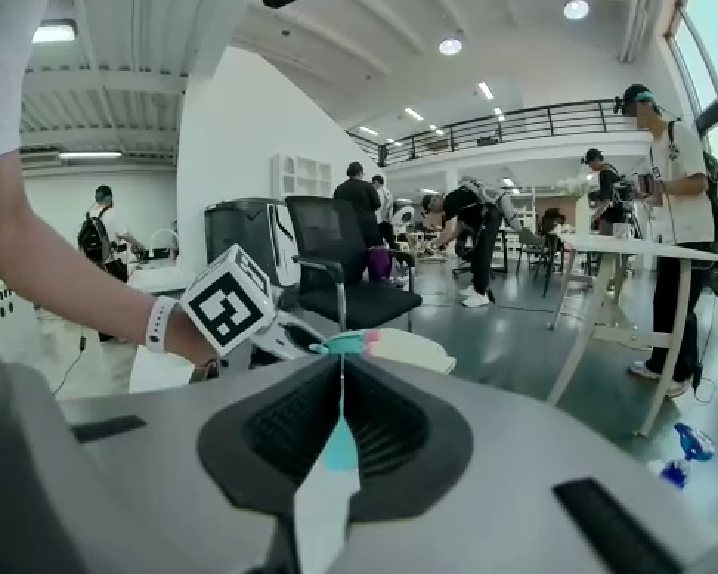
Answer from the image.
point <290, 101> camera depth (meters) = 2.65
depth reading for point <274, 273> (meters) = 1.85
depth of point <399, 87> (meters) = 5.19
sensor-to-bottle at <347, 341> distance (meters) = 0.25
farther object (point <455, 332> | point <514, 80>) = point <514, 80>
